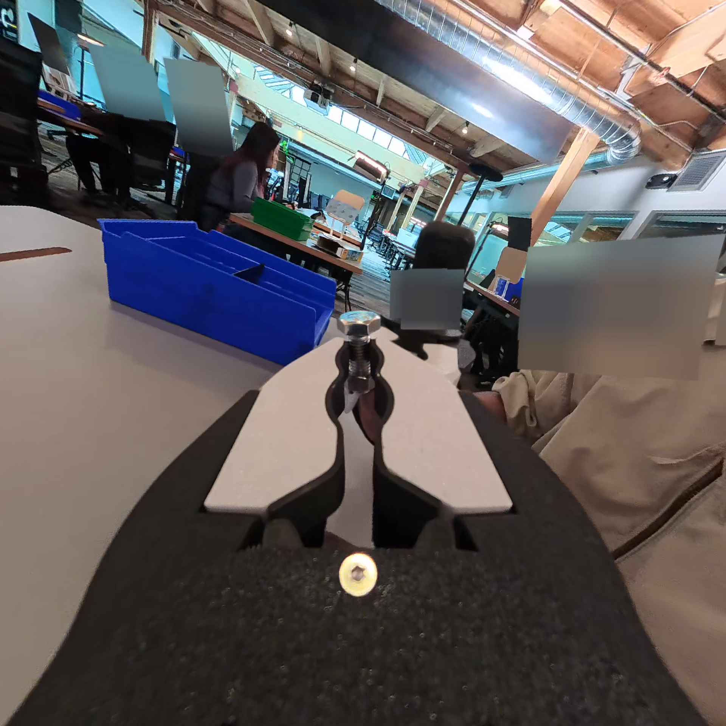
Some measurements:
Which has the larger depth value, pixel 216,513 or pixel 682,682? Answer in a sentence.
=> Of pixel 216,513 and pixel 682,682, the one with the larger depth is pixel 682,682.
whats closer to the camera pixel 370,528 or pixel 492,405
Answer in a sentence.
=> Between pixel 370,528 and pixel 492,405, the one closer to the camera is pixel 370,528.
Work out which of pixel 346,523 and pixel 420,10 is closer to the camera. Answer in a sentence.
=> From the camera's viewpoint, the closer of pixel 346,523 and pixel 420,10 is pixel 346,523.
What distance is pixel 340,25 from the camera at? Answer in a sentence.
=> In this image, the depth of pixel 340,25 is roughly 308.6 cm.
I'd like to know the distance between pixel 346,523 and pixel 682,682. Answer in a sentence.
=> The actual distance between pixel 346,523 and pixel 682,682 is close to 24.4 cm.
